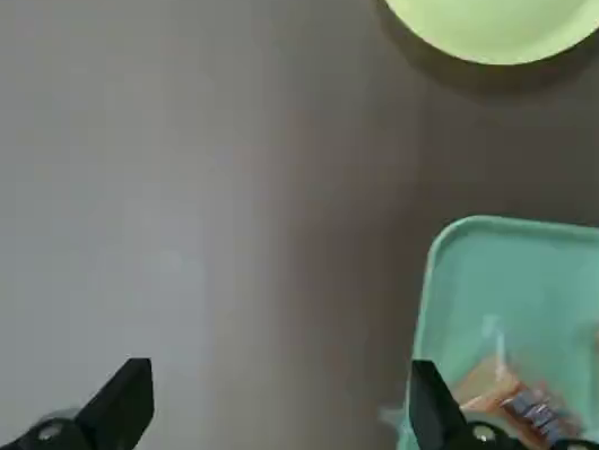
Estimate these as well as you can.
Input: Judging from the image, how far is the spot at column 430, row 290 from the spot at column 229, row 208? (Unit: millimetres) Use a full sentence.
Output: A string stretched from the spot at column 430, row 290 to the spot at column 229, row 208 would measure 156 millimetres.
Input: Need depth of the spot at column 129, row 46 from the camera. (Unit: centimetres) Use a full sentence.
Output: Looking through the camera, the spot at column 129, row 46 is about 30.4 centimetres away.
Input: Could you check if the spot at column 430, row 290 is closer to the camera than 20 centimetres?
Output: Nope.
